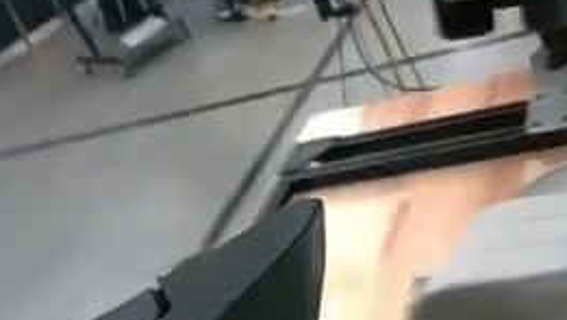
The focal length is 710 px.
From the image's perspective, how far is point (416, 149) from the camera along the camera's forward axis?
0.790m

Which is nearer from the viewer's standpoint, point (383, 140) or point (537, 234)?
point (537, 234)

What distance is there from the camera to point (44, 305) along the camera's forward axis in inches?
112.31

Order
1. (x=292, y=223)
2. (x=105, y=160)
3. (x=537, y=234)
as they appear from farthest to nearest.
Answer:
1. (x=105, y=160)
2. (x=537, y=234)
3. (x=292, y=223)

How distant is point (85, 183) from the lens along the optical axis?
12.103ft

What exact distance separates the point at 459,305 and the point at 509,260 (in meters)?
0.027

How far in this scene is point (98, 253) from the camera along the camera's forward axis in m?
3.026

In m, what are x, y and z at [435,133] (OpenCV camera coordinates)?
(0.178, -0.030, 0.810)

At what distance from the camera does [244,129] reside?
3.471 metres

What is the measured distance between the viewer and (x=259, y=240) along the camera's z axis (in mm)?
93

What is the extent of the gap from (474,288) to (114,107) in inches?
172.01

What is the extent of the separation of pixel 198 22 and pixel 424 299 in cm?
529.1

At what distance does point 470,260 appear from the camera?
28.1 centimetres

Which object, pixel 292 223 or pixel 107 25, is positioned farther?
pixel 107 25

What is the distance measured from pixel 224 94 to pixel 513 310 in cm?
374.9

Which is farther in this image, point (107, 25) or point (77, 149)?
point (107, 25)

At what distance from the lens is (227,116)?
3719 mm

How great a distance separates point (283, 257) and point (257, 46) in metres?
4.437

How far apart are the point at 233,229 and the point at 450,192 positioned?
204.5cm

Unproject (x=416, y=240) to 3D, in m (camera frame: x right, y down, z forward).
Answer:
(0.128, 0.077, 0.675)

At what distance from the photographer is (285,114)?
341.9 centimetres

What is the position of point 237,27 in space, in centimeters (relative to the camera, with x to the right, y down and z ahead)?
(-29.4, -92.2, 501.0)

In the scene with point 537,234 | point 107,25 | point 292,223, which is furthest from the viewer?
point 107,25
